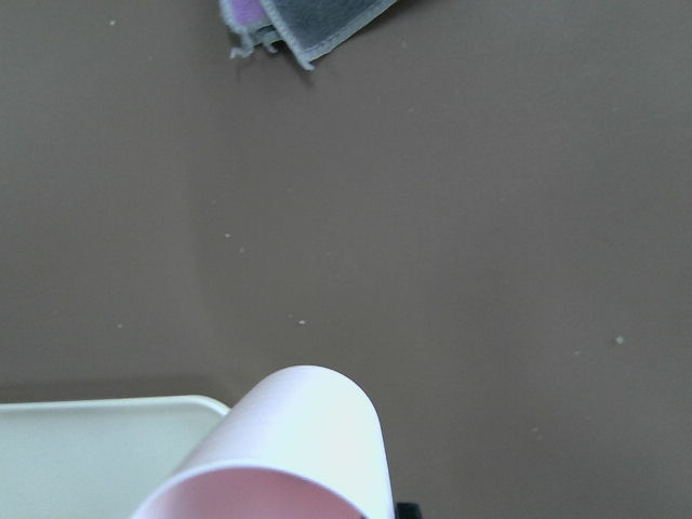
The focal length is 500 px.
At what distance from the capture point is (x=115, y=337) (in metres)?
0.289

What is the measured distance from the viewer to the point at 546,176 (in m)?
0.231

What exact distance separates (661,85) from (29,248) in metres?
0.346

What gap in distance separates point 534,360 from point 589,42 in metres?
0.147

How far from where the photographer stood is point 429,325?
247 mm

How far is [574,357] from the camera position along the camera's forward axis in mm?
232

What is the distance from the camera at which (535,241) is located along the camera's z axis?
0.767ft

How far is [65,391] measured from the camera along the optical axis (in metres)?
0.299

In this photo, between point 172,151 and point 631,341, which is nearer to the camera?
point 631,341

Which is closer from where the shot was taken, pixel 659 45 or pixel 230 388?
pixel 659 45

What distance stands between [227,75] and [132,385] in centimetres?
18.2

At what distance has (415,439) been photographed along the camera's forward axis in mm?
251

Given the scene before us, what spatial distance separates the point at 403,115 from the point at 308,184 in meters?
0.059

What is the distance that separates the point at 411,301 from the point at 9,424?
0.860ft

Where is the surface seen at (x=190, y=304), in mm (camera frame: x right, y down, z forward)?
(-87, 26, 277)

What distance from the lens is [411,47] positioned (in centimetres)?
24.3

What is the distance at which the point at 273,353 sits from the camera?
0.876 ft

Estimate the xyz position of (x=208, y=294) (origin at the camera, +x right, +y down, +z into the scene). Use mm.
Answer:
(-76, 20, 274)

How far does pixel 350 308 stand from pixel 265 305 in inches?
1.84

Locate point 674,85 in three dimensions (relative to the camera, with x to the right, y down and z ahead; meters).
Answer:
(0.143, -0.075, 0.217)

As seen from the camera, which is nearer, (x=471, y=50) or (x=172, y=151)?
(x=471, y=50)
